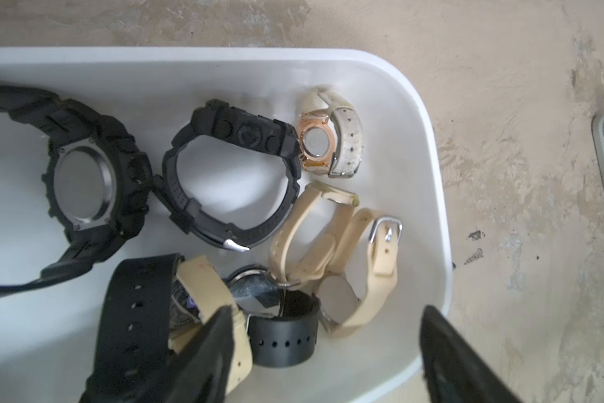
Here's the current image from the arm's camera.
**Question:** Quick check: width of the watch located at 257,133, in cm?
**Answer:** Somewhere near 7.0 centimetres.

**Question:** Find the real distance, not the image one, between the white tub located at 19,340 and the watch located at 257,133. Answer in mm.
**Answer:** Approximately 148 millimetres.

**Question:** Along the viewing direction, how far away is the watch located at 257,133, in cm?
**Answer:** The watch located at 257,133 sits about 13.4 centimetres away.

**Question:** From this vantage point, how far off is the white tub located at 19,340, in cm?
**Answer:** Somewhere near 13.2 centimetres.

